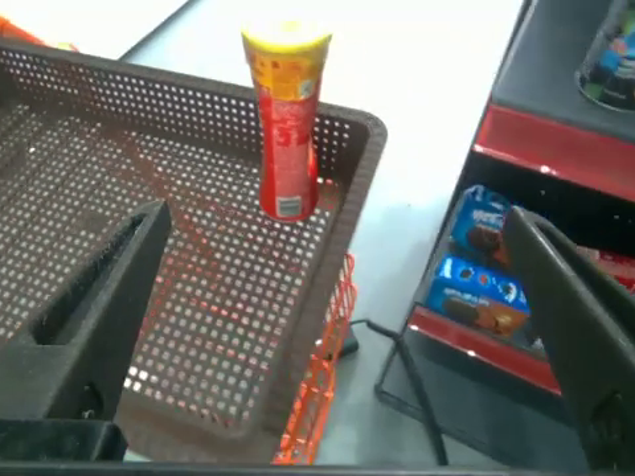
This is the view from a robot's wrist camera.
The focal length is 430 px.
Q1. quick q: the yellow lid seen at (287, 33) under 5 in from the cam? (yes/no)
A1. no

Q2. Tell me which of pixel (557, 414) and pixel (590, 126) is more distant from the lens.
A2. pixel (557, 414)

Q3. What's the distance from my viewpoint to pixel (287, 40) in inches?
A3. around 11.5 in

